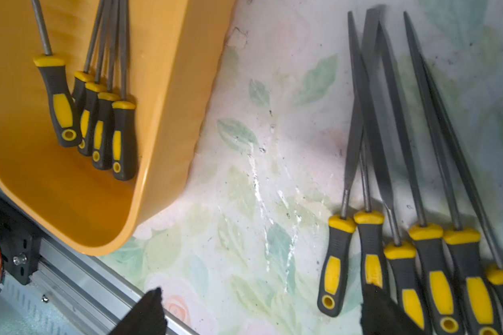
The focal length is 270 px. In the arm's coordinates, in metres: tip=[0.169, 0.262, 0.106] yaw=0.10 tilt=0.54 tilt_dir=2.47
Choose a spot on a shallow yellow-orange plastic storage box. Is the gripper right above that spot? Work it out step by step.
Shallow yellow-orange plastic storage box: pixel (178, 47)
Spot straight below the gripper: (310, 207)
Offset right in the image ≈ -0.055 m
Offset up in the image ≈ 0.090 m
Image right, in the arm's axes = (cos(yaw), sin(yaw)) = (cos(0.10), sin(0.10)) = (0.995, 0.100)
Image up, in the arm's axes = (-sin(yaw), cos(yaw)) = (-0.100, 0.995)
Move = offset right × image right + offset up × image up = -0.055 × (0.995, 0.100) + 0.090 × (-0.100, 0.995) = (-0.064, 0.084) m
New position = tip + move = (0.169, 0.262) + (-0.064, 0.084) = (0.105, 0.346) m
Distance to move = √((-0.064)² + 0.084²) = 0.106 m
Lined up (within 0.02 m)? 0.106 ≥ 0.02, so no
